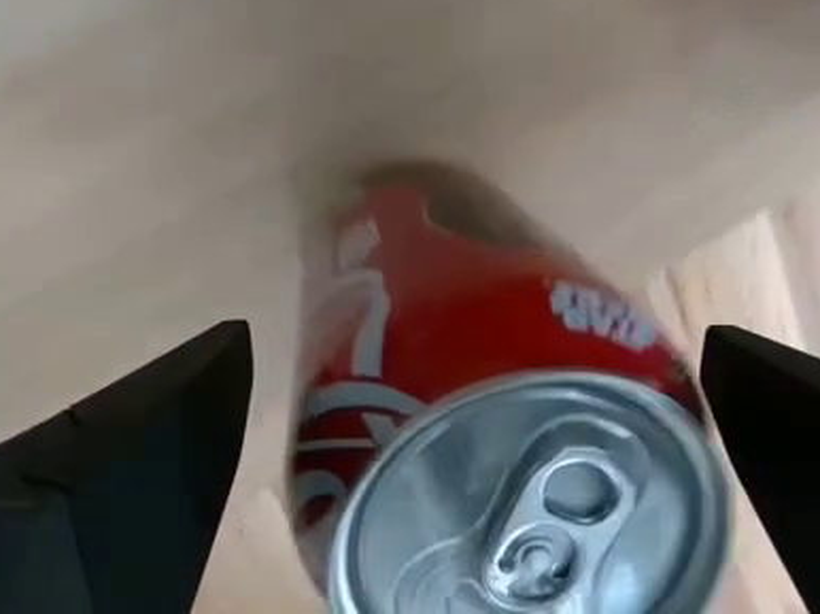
the red cola can at column 493, row 423 offset from gripper (L/R) - left: 0.1 inches
